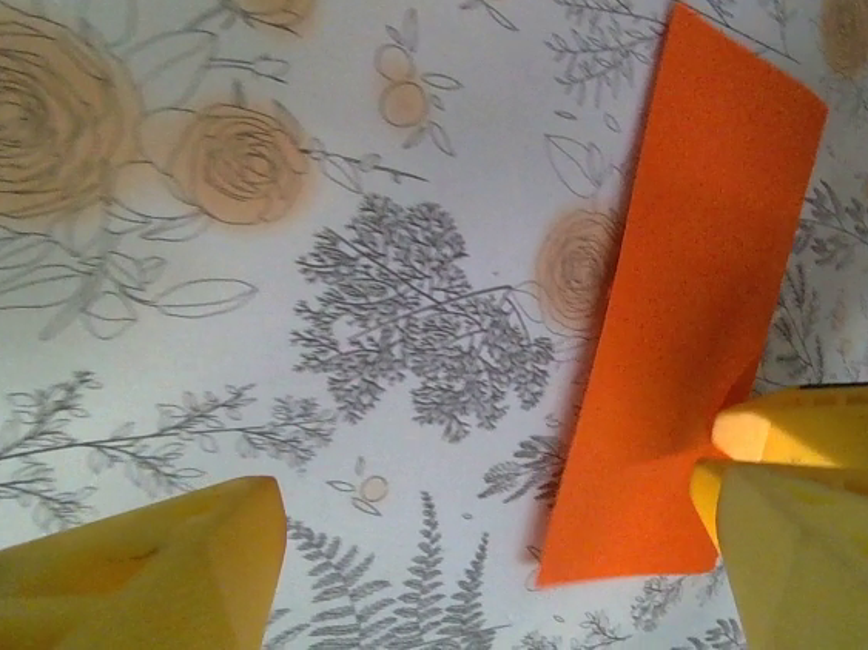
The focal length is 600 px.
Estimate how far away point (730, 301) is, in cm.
23.2
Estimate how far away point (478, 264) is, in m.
0.171
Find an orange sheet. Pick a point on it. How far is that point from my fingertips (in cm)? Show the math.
Where the fingertips would meet: at (501, 500), depth ~ 9.4 cm
Orange sheet: at (733, 133), depth ~ 22.1 cm
Ahead = object depth - fingertip depth = 22.1 - 9.4 = 12.7 cm
Right of the fingertips ~ 8.8 cm
Down from the fingertips ~ -8.9 cm
Total distance = sqrt(ahead**2 + right**2 + down**2) = sqrt(12.7**2 + 8.8**2 + (-8.9)**2) = 17.8 cm
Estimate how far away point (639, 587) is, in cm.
22.8
